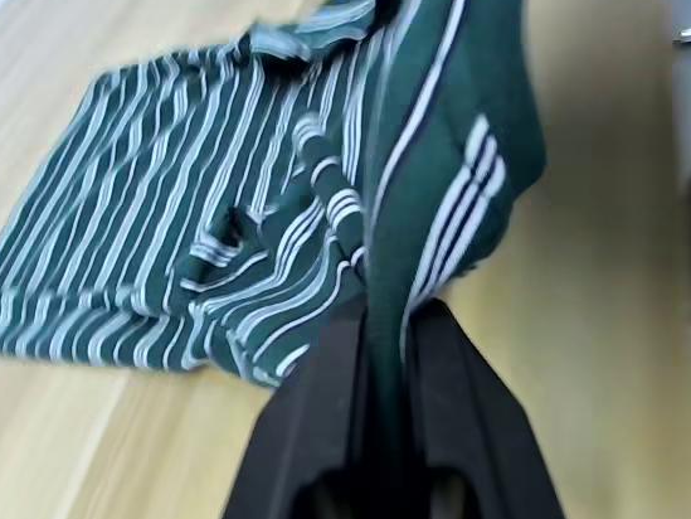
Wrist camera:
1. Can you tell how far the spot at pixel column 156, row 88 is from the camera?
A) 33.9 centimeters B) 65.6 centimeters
A)
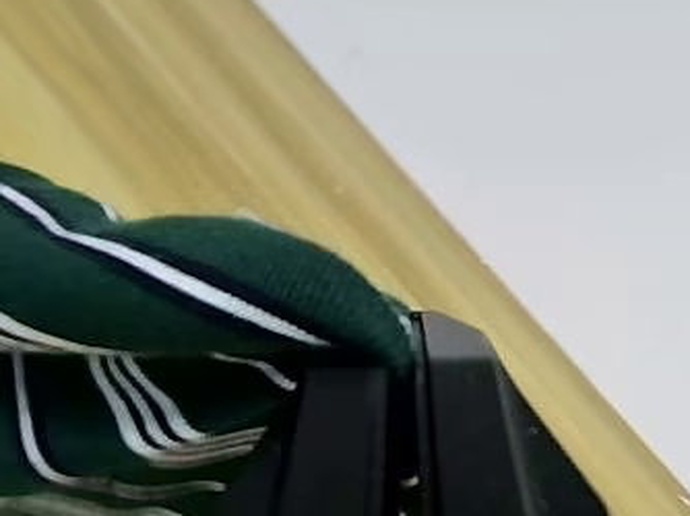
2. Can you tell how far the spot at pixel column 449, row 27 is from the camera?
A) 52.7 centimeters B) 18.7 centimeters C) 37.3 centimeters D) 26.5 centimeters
A)
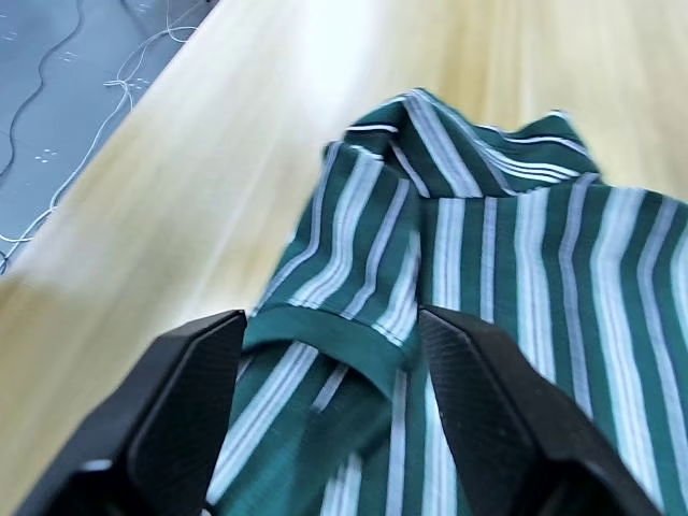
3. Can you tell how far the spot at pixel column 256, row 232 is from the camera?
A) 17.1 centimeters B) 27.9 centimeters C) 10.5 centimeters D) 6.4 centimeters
A)
